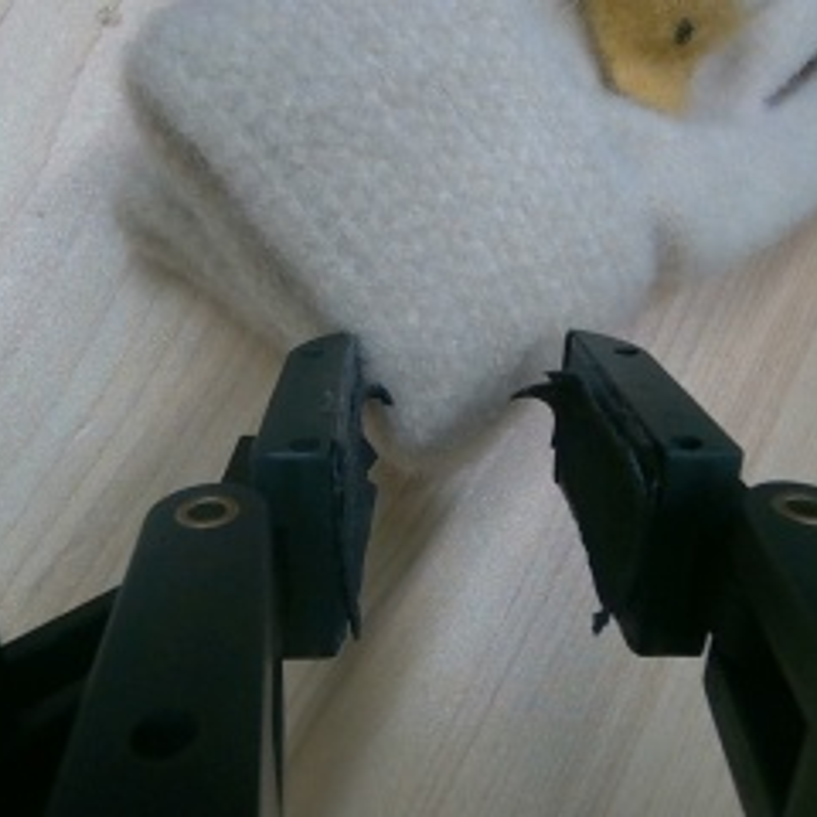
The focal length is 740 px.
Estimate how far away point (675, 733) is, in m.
0.132
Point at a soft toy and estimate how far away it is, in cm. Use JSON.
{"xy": [410, 188], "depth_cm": 11.6}
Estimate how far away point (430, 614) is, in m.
0.126
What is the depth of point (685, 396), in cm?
8.6
